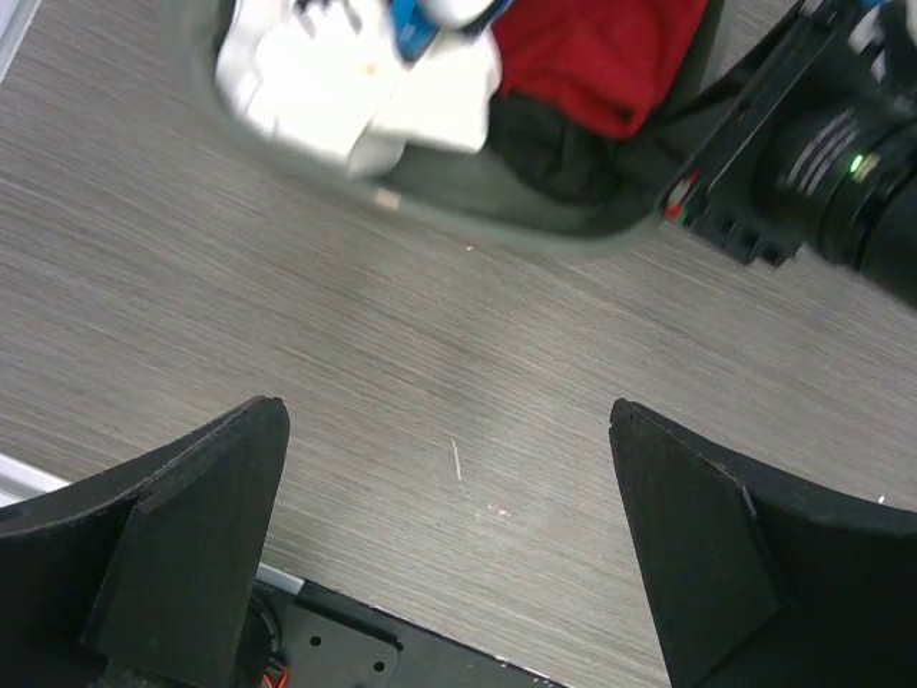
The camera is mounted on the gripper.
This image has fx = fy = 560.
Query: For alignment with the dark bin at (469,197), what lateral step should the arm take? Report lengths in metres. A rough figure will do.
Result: 0.01 metres right
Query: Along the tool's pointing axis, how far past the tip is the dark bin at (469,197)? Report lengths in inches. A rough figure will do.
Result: 8 inches
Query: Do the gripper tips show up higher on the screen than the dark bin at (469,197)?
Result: no
